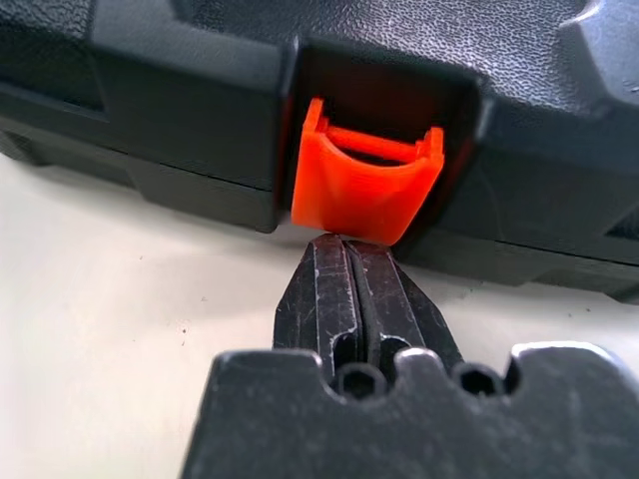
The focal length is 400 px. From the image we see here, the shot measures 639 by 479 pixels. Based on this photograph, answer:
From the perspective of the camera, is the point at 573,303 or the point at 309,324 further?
the point at 573,303

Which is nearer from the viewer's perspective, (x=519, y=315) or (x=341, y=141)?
(x=341, y=141)

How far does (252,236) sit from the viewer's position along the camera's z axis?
0.373ft

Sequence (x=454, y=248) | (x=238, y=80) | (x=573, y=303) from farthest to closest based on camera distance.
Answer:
(x=573, y=303)
(x=454, y=248)
(x=238, y=80)

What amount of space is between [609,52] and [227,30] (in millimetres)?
65

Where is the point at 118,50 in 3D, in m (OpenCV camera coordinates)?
(-0.032, -0.031, 0.064)

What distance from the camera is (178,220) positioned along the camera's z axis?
0.11 metres

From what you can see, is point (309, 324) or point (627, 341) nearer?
point (309, 324)

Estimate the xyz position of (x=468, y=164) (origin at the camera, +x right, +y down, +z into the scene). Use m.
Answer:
(0.027, -0.013, 0.069)

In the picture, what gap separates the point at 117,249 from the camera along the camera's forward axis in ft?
0.36

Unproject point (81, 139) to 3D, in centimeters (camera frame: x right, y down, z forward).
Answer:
(-5.0, -2.1, 8.4)

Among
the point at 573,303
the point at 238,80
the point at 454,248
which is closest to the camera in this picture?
the point at 238,80

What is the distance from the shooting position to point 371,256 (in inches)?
3.06

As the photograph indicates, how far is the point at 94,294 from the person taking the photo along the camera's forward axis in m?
0.10

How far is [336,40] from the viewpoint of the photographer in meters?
0.06

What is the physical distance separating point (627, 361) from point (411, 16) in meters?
0.11

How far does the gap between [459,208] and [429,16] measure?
0.04 m

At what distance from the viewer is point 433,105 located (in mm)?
69

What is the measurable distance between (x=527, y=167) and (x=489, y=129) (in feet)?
0.03

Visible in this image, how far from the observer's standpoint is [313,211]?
8.3 cm

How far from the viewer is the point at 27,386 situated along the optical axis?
94 millimetres

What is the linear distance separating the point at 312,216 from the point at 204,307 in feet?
0.14
